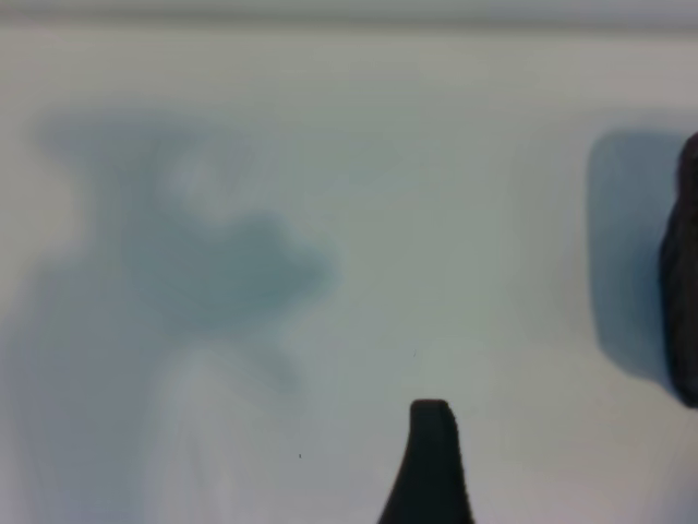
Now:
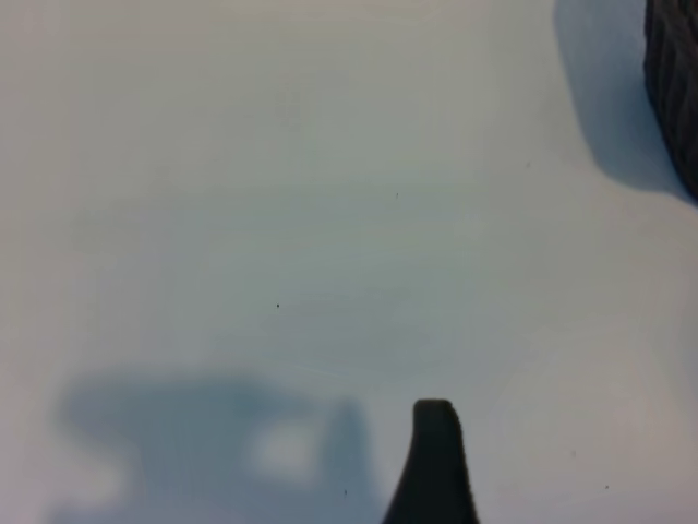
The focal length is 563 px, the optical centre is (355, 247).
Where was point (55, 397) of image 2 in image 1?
out of view
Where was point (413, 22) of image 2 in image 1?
[448, 176]
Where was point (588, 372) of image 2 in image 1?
out of view
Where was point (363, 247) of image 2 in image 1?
[367, 427]
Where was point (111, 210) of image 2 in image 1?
[147, 358]
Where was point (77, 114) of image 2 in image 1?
[116, 242]
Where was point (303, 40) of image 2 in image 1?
[339, 183]
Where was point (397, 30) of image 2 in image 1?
[431, 184]
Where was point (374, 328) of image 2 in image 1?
[366, 507]
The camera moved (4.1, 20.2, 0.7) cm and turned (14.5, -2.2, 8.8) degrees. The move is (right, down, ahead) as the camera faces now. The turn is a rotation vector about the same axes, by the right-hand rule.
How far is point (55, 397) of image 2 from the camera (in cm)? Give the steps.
In image 1: out of view, so can't triangulate
Estimated depth ≈ 28.3 cm
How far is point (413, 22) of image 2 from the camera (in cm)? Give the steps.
In image 1: (448, 176)
Lens distortion: small
With the camera's turn undone = (448, 176) rotated by (-14.5, 2.2, -8.8) degrees = (469, 304)
Disparity in y = 304 − 22 = 282 px
Pixels from centre = 304 − 247 = 57 px
Depth = (focal length × move down − pixels from centre × move ahead) ÷ disparity = (563 × 20.2 − 57 × 0.7) ÷ 282 = (11372.6 − 39.9) ÷ 282 = 11332.7 ÷ 282 = 40.2 cm
